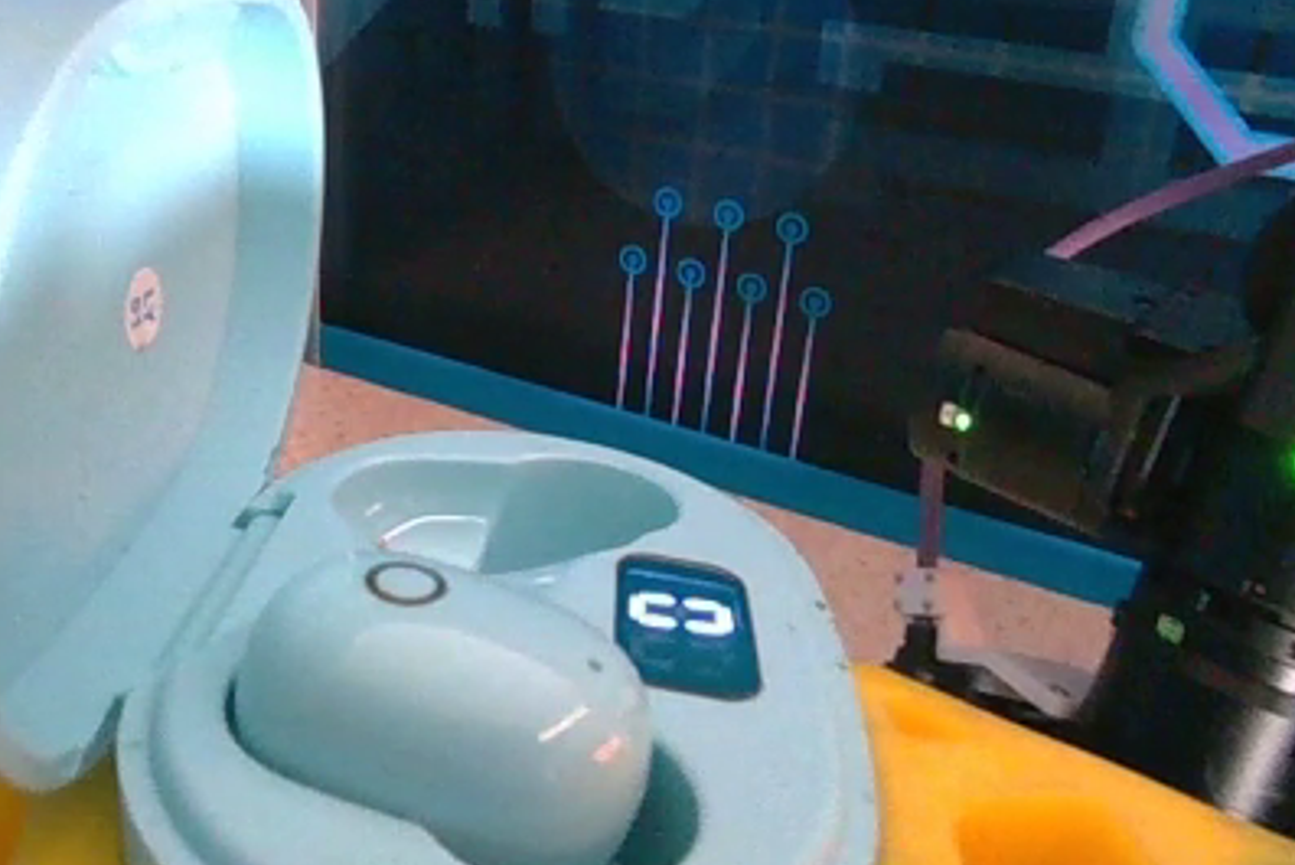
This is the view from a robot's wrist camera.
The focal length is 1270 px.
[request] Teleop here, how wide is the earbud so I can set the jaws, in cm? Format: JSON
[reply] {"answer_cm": 1.1}
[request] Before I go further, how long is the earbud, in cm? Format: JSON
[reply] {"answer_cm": 2.0}
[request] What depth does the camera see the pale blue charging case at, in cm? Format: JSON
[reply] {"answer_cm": 6.8}
